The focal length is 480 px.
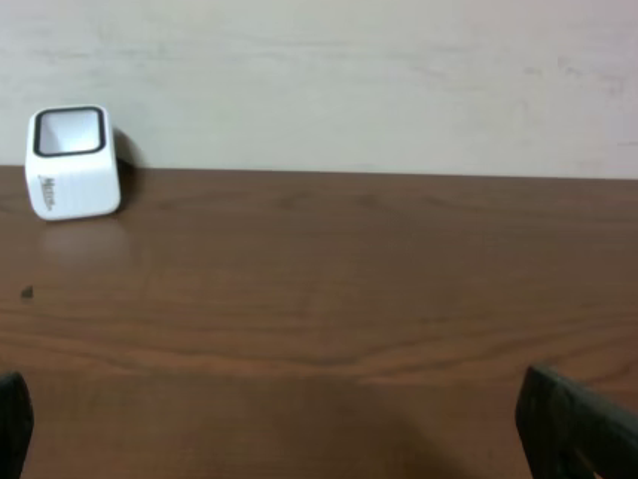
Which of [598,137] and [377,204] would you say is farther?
[598,137]

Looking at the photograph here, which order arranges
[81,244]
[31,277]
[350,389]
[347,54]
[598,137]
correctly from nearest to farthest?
1. [350,389]
2. [31,277]
3. [81,244]
4. [347,54]
5. [598,137]

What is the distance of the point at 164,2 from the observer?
0.501 meters

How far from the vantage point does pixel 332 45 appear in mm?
532

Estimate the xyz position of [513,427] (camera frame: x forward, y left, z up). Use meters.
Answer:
(0.294, -0.113, -0.110)

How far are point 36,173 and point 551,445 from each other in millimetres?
481

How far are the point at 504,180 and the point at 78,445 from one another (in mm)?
537

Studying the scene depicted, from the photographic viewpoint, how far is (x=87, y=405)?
0.283 m

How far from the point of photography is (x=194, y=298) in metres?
0.377

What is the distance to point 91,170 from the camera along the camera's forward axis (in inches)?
17.84

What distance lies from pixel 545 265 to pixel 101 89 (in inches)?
19.90

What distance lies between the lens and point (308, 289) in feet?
1.305

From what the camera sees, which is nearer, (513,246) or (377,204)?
(513,246)

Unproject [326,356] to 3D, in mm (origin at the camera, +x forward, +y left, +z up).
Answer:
(333, -4, -80)

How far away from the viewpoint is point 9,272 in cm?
39.2

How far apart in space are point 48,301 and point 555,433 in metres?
0.375

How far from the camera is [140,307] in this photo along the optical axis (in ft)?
1.195

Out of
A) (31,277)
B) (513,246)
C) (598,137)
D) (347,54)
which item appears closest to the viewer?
(31,277)

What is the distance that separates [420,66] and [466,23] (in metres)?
0.061

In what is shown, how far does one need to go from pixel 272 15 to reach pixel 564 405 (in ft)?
1.684

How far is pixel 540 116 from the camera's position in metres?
0.584

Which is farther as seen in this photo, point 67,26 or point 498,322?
point 67,26

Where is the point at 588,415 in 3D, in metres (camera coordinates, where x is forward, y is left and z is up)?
(0.080, -0.042, -0.028)
